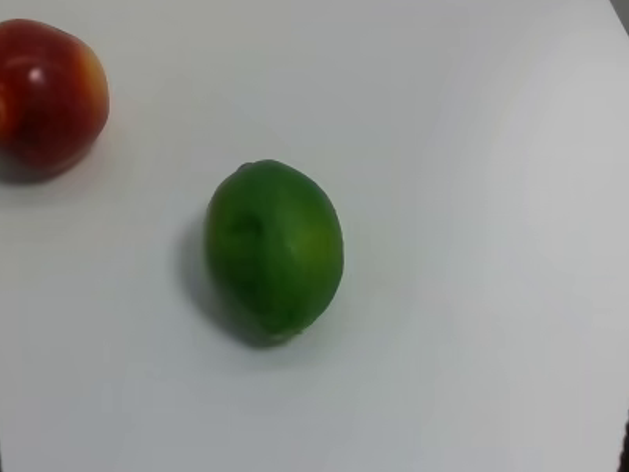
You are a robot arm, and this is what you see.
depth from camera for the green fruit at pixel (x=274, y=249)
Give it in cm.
The camera is 42.2 centimeters from the green fruit at pixel (x=274, y=249).
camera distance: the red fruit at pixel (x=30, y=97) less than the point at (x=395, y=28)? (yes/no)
Yes
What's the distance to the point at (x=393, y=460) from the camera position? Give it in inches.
It's about 16.6 inches away.
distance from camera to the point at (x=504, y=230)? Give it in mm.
Its depth is about 509 millimeters.
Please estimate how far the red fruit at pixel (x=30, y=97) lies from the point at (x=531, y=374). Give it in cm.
The distance is about 27.9 centimeters.
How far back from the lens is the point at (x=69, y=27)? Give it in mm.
It's roughly 611 millimeters from the lens.
